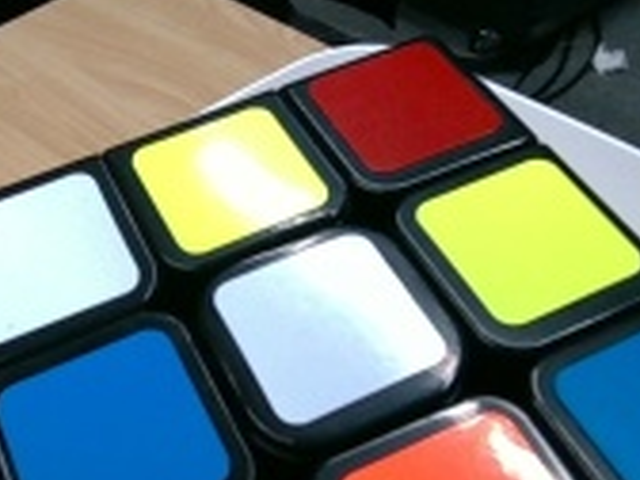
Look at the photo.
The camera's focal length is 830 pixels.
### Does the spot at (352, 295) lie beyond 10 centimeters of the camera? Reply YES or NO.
NO.

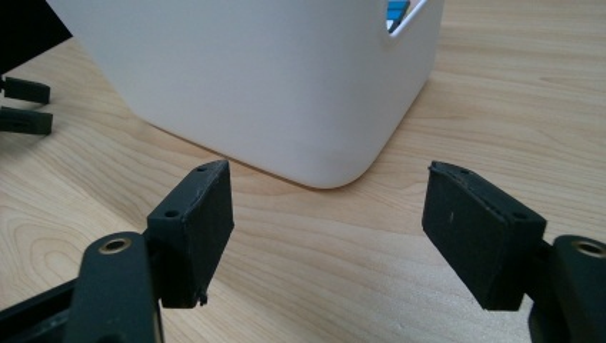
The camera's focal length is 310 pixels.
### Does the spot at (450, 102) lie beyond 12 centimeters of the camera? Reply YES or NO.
YES.

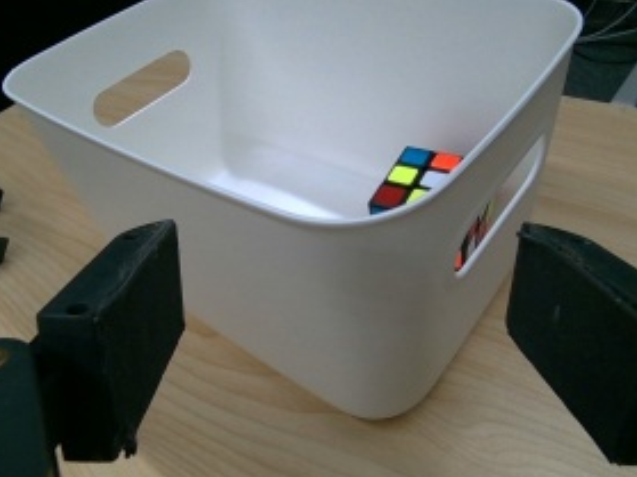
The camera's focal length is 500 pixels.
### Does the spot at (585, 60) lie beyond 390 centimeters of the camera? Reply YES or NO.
NO.

